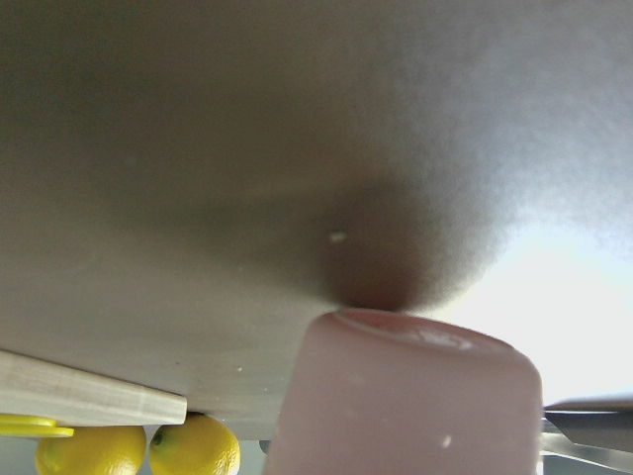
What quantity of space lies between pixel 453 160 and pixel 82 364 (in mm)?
203

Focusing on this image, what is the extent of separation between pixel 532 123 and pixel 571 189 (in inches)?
0.85

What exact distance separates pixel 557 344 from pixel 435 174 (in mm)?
135

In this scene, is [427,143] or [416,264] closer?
[427,143]

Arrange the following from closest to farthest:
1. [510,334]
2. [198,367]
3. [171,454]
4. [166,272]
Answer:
1. [166,272]
2. [510,334]
3. [198,367]
4. [171,454]

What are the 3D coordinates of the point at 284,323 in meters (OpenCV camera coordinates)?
(-0.011, 0.028, 0.148)

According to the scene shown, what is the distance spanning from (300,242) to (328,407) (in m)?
0.035

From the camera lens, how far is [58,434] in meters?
0.279

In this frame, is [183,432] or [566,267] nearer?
[566,267]

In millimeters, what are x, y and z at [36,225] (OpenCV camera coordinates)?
(-55, -2, 88)

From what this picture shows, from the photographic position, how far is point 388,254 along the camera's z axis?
10.0 cm

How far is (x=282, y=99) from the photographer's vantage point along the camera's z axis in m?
0.058

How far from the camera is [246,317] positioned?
0.143 meters

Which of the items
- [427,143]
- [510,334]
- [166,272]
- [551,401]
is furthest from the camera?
[551,401]

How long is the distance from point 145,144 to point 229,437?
0.386m

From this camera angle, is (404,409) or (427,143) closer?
(427,143)

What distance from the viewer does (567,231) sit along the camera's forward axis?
0.090m

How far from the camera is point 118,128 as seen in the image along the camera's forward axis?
0.063 metres

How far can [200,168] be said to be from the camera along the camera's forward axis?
0.072 meters

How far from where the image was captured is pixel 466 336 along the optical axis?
0.335 ft

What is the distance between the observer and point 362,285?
11.7 centimetres

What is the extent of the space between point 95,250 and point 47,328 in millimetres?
76

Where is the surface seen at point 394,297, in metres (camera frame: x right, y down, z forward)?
(0.021, 0.017, 0.125)
